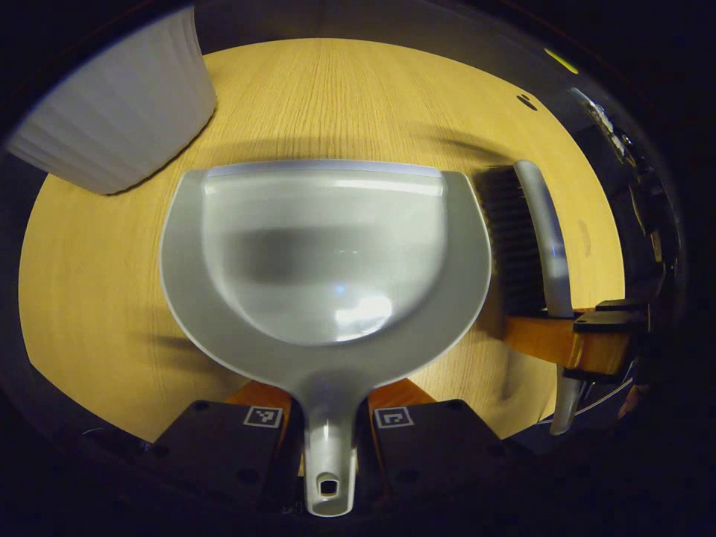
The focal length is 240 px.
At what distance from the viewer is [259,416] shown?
0.06m

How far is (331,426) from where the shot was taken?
0.08m

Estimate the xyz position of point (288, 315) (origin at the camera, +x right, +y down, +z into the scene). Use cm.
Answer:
(-3.7, 2.9, 12.2)

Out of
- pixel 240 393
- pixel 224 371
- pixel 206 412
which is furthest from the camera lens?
pixel 224 371

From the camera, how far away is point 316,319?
12.4 cm

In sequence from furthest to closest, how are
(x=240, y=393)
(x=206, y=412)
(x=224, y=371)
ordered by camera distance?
(x=224, y=371) → (x=240, y=393) → (x=206, y=412)

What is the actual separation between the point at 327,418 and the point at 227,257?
0.11m

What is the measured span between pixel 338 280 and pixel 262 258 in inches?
1.77

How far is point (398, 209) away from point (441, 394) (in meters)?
0.14

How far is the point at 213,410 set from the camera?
60 mm

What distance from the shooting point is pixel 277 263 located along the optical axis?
4.92 inches

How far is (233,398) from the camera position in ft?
0.26

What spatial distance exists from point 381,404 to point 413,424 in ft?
0.07

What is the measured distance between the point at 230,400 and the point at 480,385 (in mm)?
167

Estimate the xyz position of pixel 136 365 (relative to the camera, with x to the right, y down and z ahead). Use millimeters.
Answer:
(-164, 83, 105)

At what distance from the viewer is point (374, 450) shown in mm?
54

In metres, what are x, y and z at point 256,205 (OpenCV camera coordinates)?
(-0.057, -0.041, 0.122)

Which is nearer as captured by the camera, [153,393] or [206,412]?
[206,412]

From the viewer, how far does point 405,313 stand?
0.430 ft

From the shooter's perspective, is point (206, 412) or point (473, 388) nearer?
point (206, 412)

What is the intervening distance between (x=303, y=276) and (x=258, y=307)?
0.106 feet

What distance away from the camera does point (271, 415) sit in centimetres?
6.6

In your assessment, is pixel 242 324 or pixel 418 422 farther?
pixel 242 324
